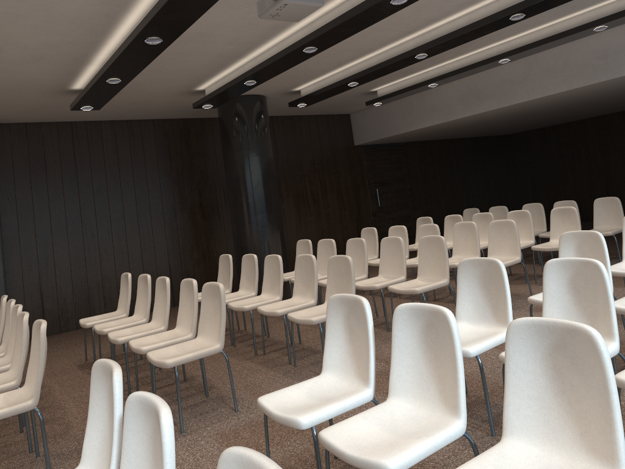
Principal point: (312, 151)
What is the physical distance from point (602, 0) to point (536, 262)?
4.11 metres

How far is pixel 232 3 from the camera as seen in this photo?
4.53 metres

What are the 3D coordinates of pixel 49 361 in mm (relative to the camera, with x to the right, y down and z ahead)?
(-3026, 2417, 6161)

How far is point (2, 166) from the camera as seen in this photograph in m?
7.74

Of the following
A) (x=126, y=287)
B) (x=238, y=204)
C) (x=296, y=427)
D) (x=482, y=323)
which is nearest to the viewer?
(x=296, y=427)

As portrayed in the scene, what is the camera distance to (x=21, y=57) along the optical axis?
512 cm

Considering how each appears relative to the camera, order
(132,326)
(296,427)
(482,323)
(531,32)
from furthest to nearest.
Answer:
(531,32) → (132,326) → (482,323) → (296,427)

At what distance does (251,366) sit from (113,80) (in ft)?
10.3

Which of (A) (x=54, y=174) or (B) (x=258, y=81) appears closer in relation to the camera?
(B) (x=258, y=81)

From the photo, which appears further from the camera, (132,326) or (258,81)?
(258,81)

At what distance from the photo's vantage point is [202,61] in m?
6.10

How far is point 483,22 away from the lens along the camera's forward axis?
5387 millimetres

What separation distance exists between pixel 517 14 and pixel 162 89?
447 cm

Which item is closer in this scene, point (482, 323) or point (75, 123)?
point (482, 323)

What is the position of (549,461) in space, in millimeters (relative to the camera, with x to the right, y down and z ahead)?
(786, 1026, 1774)

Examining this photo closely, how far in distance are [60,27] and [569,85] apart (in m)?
6.49

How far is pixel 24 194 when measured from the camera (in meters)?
7.84

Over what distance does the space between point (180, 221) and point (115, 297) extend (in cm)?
155

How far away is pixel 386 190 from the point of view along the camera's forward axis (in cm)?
1184

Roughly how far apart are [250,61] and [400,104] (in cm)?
464

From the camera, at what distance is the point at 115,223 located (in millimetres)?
8504

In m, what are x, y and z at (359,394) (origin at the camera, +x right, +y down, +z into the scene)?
(0.23, 1.16, 2.56)

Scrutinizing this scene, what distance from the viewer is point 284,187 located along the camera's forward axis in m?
10.4
